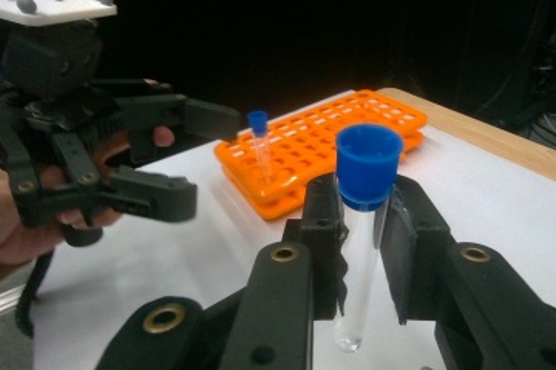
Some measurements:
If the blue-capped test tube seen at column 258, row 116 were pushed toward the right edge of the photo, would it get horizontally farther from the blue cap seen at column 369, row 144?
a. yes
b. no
b
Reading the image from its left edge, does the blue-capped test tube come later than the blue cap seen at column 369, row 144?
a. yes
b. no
b
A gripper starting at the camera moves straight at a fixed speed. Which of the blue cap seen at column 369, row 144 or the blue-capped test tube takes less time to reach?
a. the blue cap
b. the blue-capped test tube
a
